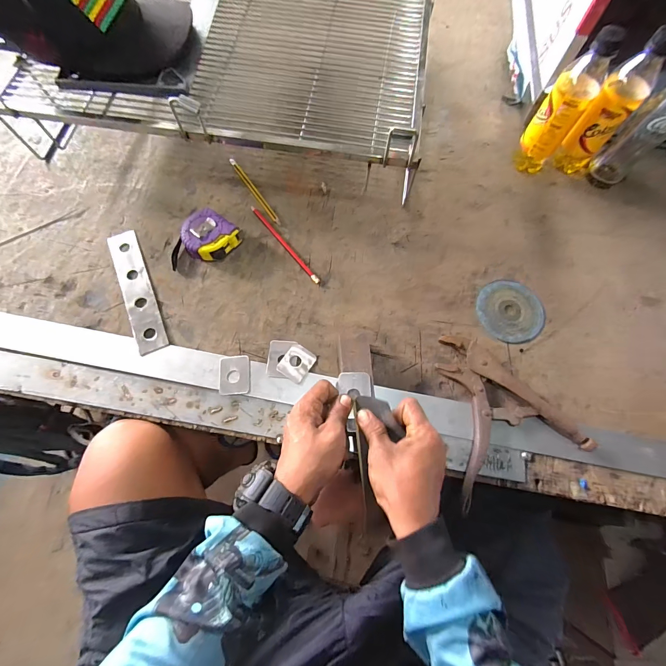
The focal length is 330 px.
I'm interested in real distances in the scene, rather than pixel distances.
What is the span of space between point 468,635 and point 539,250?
496 mm

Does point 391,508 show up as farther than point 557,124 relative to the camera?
No

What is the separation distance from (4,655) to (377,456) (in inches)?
54.58

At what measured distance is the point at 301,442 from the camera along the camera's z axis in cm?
33.5

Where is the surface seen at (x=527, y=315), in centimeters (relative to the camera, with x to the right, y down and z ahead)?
(27.6, -2.5, 47.3)

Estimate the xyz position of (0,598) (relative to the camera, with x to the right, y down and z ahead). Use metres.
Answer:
(-0.985, 0.785, 0.986)

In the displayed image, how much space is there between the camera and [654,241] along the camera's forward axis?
53.4cm

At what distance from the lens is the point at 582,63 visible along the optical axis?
16.73 inches

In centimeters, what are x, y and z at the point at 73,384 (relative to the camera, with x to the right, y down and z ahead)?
(-33.8, 6.7, 43.4)

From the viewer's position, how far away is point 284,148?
57.0cm

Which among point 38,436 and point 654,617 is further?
point 38,436

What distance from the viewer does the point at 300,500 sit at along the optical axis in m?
0.313

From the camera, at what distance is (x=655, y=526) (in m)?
0.479

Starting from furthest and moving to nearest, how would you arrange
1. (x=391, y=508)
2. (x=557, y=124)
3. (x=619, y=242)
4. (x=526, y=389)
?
(x=619, y=242) → (x=557, y=124) → (x=526, y=389) → (x=391, y=508)

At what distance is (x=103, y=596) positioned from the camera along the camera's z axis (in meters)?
0.321

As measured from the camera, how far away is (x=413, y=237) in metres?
0.518

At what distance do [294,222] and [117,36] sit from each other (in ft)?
1.073

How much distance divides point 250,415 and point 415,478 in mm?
218

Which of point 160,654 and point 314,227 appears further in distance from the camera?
point 314,227

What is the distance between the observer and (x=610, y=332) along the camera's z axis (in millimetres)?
469

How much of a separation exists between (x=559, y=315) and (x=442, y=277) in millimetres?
171

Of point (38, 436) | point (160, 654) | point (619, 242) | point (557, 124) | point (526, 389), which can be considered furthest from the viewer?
point (38, 436)

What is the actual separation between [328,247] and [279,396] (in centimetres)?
23.4
